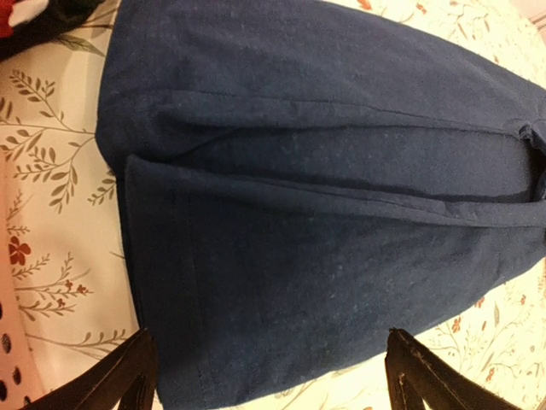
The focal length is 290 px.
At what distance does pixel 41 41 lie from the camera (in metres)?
0.11

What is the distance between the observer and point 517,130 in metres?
0.23

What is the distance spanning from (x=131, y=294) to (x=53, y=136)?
85 millimetres

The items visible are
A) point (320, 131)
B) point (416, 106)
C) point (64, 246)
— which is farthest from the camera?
point (416, 106)

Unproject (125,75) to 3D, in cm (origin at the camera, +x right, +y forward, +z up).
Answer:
(-7.1, 12.3, 6.2)

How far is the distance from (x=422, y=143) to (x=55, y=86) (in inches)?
8.77

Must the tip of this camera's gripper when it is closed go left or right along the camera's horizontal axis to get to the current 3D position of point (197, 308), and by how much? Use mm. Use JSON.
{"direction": "left", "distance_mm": 33}

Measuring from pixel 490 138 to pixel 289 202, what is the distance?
8.22 inches

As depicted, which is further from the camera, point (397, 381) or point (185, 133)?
point (185, 133)

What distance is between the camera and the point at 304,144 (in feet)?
0.49

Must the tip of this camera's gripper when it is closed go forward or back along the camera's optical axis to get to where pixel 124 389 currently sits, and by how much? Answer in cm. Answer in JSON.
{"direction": "back", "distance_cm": 2.6}

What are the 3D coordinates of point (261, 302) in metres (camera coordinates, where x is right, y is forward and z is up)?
(-0.004, 0.132, -0.048)

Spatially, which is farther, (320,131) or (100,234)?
(320,131)

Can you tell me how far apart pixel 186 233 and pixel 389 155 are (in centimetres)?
12.4

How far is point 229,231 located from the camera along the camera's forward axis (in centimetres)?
13.3

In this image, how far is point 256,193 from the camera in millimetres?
136

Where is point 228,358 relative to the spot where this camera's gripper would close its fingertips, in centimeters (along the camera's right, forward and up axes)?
(-2.0, 3.0, -2.3)

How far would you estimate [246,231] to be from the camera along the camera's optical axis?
0.442 feet

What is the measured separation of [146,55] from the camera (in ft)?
0.41

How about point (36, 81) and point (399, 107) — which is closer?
point (36, 81)

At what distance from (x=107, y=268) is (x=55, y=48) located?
122 mm

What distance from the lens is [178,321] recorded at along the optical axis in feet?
0.39

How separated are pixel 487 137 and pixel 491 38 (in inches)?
7.37

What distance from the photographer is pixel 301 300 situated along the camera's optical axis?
13.9cm

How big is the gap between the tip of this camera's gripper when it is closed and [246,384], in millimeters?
52

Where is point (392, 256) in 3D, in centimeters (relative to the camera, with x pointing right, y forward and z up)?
(7.1, 15.7, -3.2)

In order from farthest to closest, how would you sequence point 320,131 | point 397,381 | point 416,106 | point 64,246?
point 416,106 → point 320,131 → point 64,246 → point 397,381
